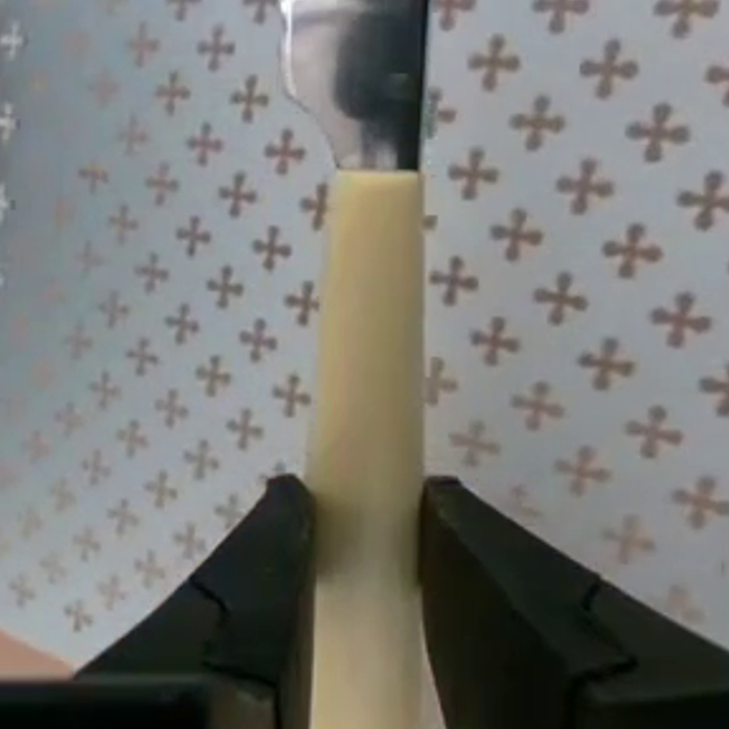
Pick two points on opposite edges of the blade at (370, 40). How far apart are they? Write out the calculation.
True size ≈ 1.5 cm
Opposite edges: (284, 40), (423, 40)
Apparent size = 423 - 284 = 139 px
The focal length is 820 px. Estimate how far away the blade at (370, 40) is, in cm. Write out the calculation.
Distance from the camera = focal length * true size / apparent size = 820 * 1.5 / 139 = 8.8 cm
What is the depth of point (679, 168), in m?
0.11
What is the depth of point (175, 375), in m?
0.15
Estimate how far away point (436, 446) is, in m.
0.13
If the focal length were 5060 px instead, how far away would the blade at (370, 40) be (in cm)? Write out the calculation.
Distance from the camera = focal length * true size / apparent size = 5060 * 1.5 / 139 = 54.6 cm
